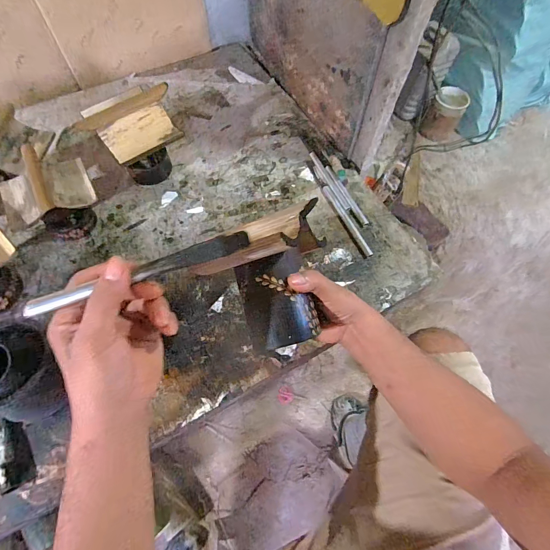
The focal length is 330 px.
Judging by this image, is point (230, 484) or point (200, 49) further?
point (230, 484)

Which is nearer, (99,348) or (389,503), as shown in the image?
(99,348)

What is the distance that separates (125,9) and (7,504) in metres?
0.834

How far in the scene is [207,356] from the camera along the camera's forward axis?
49.6 cm

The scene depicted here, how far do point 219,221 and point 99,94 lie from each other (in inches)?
17.67

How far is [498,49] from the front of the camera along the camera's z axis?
0.799 metres

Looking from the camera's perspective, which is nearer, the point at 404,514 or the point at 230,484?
the point at 404,514

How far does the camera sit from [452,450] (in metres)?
0.368

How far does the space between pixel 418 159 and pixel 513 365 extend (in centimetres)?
68.7

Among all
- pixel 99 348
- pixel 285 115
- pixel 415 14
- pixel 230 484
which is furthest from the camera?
pixel 230 484

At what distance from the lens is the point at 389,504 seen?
434 mm

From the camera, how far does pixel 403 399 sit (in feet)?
1.291

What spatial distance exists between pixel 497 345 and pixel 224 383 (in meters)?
0.903

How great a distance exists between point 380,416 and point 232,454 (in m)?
0.584

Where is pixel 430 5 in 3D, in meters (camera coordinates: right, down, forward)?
(0.192, -0.333, 0.390)

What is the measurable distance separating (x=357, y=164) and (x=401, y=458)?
495 millimetres

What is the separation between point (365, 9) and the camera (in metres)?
0.448

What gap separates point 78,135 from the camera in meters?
0.672

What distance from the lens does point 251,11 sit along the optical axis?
0.726m

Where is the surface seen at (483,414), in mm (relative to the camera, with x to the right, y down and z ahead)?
(223, 147, 357)

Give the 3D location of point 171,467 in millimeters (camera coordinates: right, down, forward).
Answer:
(-255, 472, 848)

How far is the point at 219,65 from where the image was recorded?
755 mm

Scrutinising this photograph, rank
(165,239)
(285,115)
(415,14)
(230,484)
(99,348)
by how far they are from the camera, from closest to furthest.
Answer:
(99,348)
(415,14)
(165,239)
(285,115)
(230,484)
